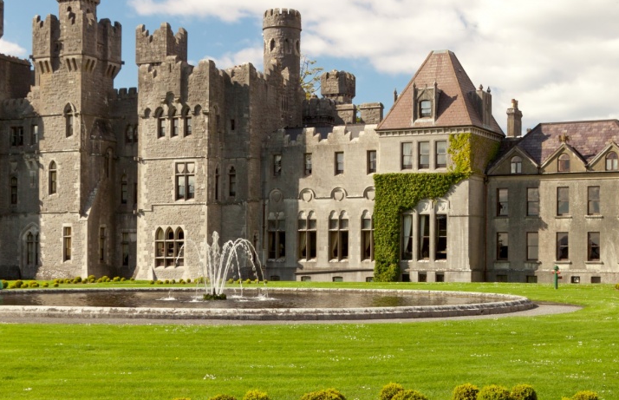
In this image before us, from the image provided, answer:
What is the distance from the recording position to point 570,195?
5305 cm

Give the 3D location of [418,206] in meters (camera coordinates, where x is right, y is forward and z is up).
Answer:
(6.33, 54.61, -0.35)

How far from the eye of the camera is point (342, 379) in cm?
1683

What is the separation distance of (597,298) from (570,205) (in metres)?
18.0

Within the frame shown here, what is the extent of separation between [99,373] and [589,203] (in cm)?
4018

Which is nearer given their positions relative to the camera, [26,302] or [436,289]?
[26,302]

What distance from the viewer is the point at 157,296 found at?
38.3 m

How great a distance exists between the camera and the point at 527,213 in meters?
54.3

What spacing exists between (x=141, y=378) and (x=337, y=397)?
218 inches

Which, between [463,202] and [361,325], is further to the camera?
[463,202]

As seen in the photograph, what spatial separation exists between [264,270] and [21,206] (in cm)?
1846

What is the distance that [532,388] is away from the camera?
14171 millimetres

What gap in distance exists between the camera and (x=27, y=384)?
660 inches

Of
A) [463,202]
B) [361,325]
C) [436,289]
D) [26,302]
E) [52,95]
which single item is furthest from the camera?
[52,95]

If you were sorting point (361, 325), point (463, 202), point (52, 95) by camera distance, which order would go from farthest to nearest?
point (52, 95) → point (463, 202) → point (361, 325)

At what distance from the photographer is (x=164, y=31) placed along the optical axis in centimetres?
6343

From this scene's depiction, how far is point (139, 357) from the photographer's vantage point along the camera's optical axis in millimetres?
19908

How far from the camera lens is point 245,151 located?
59781mm

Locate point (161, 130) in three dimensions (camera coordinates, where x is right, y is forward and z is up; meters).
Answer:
(-9.35, 60.84, 4.39)

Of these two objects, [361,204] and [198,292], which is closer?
[198,292]

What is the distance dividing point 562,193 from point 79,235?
103 feet

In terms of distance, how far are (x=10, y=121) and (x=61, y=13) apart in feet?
27.7

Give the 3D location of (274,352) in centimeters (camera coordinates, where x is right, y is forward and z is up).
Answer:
(-75, 2038, -329)
